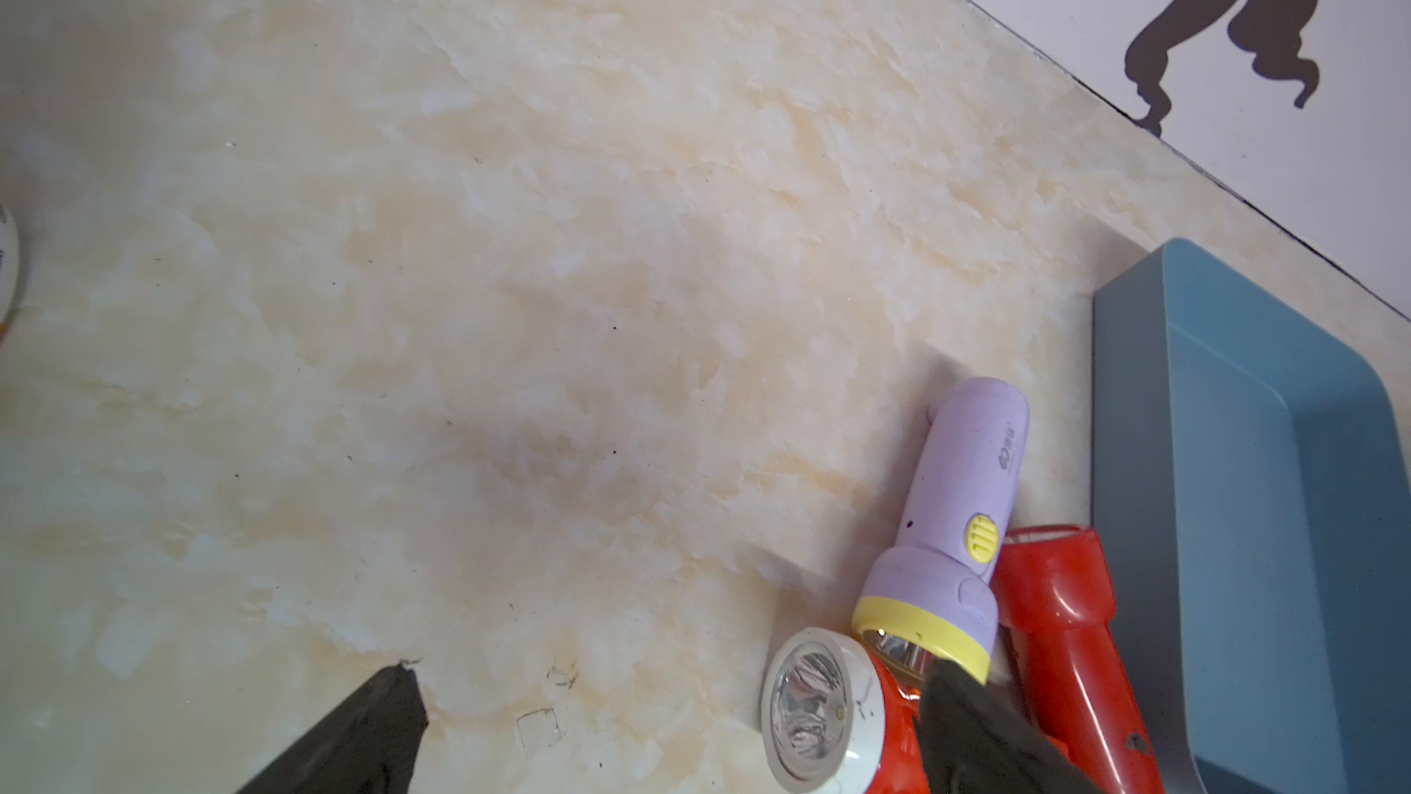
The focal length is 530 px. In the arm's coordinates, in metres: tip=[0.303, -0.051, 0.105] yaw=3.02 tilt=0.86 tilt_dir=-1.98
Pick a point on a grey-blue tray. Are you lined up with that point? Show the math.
Grey-blue tray: pixel (1250, 498)
Where the gripper would land, going straight down: (575, 657)
Error right in the image: about 0.377 m
Error up in the image: about 0.066 m
Image right, in the arm's axes = (cos(yaw), sin(yaw)) = (cos(3.02), sin(3.02)) = (-0.993, 0.121)
Image up, in the arm's axes = (-sin(yaw), cos(yaw)) = (-0.121, -0.993)
Move = error right * image right + error up * image up = 0.377 * (-0.993, 0.121) + 0.066 * (-0.121, -0.993) = (-0.382, -0.020) m
Goal = tip + move = (0.303, -0.051) + (-0.382, -0.020) = (-0.079, -0.071) m
Length of the move = sqrt((-0.382)^2 + (-0.020)^2) = 0.383 m
Lined up (within 0.02 m)? 0.383 >= 0.02, so no
